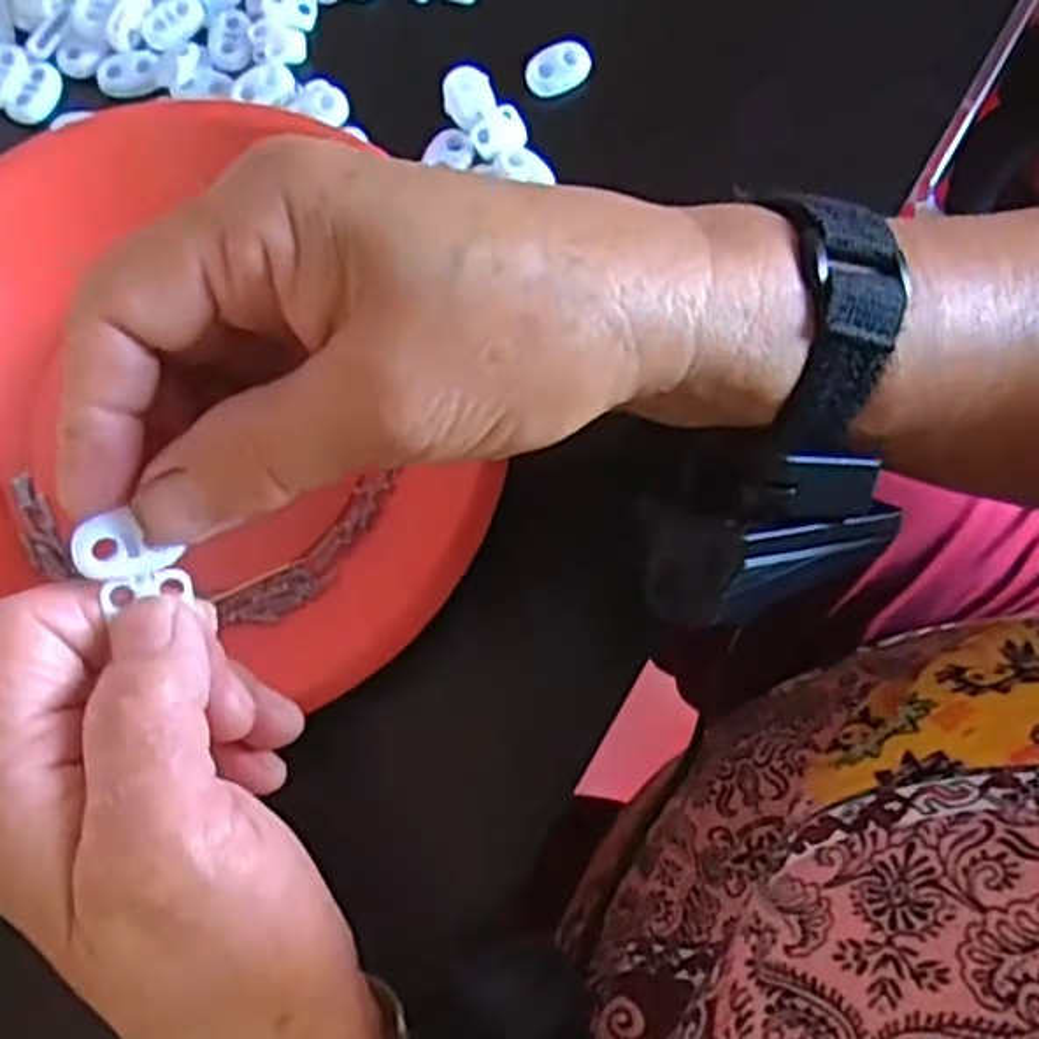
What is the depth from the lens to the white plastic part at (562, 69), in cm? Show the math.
Opposite edges: (524, 69), (592, 69)
True size across the view ≈ 2.3 cm
Size in the image = 592 − 524 = 68 px
Focal length ≈ 1000 px
Depth = focal length × true size / size in the image = 1000 × 2.3 / 68 = 33.8 cm
